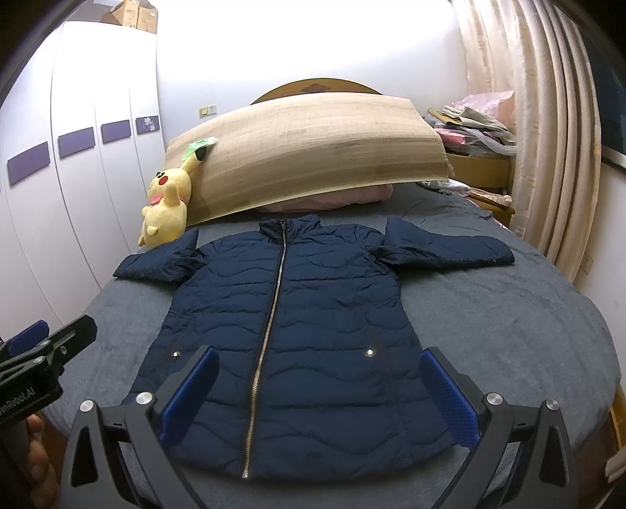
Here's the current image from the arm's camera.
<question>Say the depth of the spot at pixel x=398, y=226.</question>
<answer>531 millimeters</answer>
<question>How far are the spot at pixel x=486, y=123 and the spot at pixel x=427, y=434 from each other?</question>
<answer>1666 millimeters</answer>
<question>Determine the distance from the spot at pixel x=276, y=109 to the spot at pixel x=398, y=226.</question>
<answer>711 millimeters</answer>
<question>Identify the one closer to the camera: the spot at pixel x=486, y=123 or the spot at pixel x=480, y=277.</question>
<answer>the spot at pixel x=480, y=277</answer>
